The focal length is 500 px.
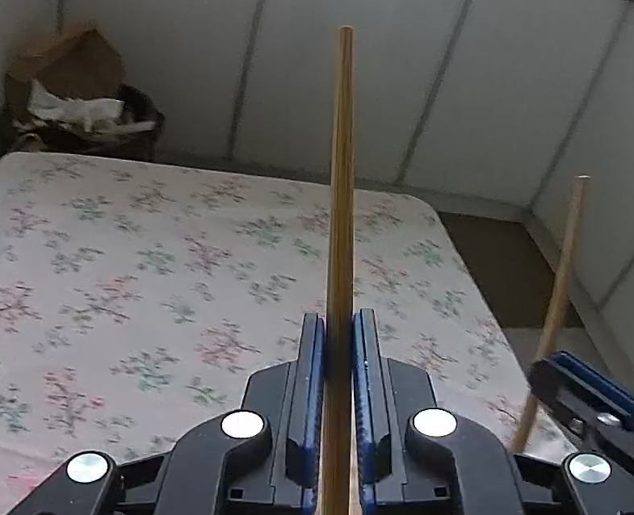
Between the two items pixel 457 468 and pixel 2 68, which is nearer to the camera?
pixel 457 468

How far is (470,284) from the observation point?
591mm

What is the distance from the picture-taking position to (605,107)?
993mm

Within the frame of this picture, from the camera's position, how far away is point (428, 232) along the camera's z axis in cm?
65.0

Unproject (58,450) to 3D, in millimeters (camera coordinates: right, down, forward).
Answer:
(-197, 151, 324)

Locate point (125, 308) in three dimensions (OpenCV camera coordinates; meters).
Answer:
(-0.179, 0.050, 0.441)

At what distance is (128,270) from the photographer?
47.5 centimetres

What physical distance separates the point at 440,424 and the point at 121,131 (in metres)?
0.711

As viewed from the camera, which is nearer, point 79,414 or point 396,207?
point 79,414

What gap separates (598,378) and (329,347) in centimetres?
12.7

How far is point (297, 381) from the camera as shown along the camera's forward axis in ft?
0.329

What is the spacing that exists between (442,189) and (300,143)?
0.383 metres

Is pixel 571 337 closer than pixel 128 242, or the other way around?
pixel 128 242

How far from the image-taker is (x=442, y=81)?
3.274 feet

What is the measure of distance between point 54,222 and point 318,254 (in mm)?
299

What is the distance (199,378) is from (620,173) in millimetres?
983

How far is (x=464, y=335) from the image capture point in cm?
52.9

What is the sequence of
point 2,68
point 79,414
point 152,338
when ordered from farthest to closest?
point 2,68
point 152,338
point 79,414

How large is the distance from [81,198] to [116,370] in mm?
232

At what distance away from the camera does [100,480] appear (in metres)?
0.069

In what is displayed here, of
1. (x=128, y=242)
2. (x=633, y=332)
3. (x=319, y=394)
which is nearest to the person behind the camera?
(x=319, y=394)

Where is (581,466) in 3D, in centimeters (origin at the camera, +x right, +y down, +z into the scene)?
(4.2, 3.5, 6.8)

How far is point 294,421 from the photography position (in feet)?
0.291
